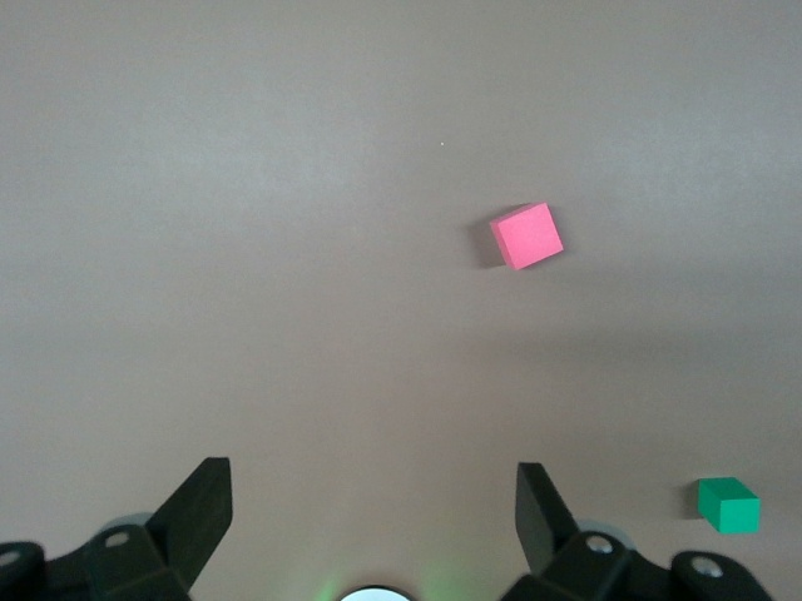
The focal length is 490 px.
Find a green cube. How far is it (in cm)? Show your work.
Pixel: (728, 503)
Endpoints: (729, 477), (729, 534)
Apparent size = 534 - 477 = 57 px
True size ≈ 7.2 cm
Distance = focal length × true size / apparent size = 490 × 7.2 / 57 = 61.9 cm
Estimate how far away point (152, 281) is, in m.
0.64
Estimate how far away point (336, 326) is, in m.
0.64
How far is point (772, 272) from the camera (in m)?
0.61
